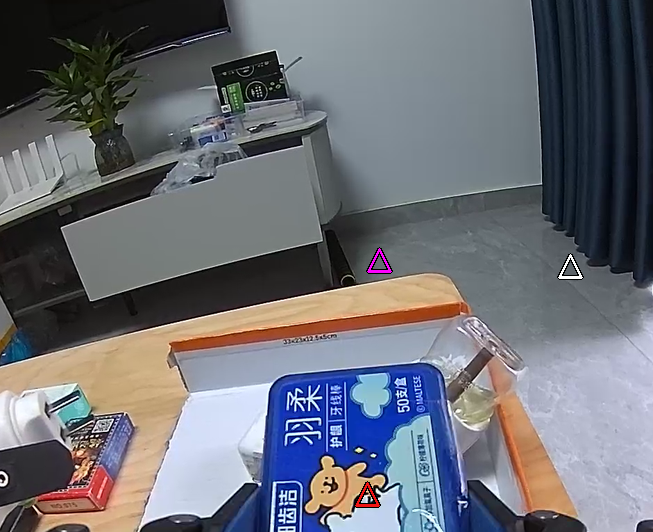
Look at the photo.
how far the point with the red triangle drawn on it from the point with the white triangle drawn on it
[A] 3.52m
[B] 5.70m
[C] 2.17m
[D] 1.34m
[D] 1.34m
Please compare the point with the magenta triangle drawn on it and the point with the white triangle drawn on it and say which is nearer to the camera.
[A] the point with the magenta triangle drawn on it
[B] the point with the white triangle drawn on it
[B] the point with the white triangle drawn on it
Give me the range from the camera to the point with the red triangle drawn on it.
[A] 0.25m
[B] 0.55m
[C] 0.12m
[C] 0.12m
